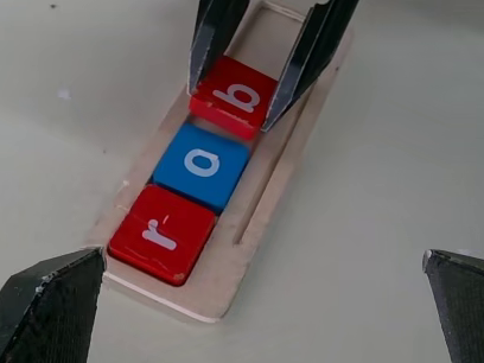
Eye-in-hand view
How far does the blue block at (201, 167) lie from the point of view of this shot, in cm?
Looks like 18.9 cm.
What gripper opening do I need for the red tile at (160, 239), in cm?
About 3.1 cm, judging by the image.
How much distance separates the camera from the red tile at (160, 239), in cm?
Somewhere near 17.5 cm.
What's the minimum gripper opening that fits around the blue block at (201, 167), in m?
Close to 0.031 m.
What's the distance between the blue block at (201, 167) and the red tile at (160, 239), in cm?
I get 3.5 cm.
